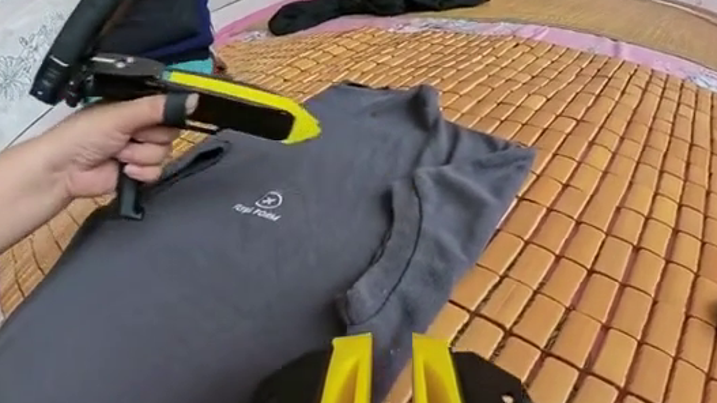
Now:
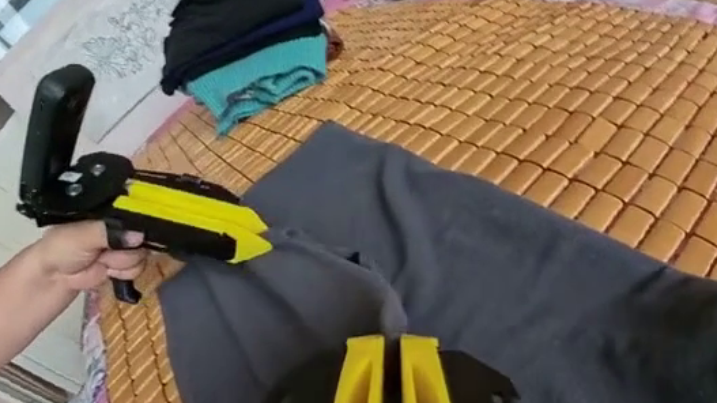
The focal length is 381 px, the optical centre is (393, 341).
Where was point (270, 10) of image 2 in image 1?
[169, 35]
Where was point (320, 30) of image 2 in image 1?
[208, 55]
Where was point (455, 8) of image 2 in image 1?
[323, 40]
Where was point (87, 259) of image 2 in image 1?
moved
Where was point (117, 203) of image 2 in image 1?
moved
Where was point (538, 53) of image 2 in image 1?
[379, 68]
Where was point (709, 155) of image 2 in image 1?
[493, 116]
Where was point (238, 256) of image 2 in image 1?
moved
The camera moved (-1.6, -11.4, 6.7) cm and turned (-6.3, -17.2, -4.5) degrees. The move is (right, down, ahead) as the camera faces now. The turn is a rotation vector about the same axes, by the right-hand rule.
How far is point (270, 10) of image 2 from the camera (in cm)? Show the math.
In image 1: (169, 35)
Lens distortion: too large to triangulate
Depth by eye ≈ 41.2 cm
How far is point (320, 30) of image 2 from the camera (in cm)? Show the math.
In image 1: (208, 55)
Lens distortion: too large to triangulate
Depth by eye ≈ 46.8 cm
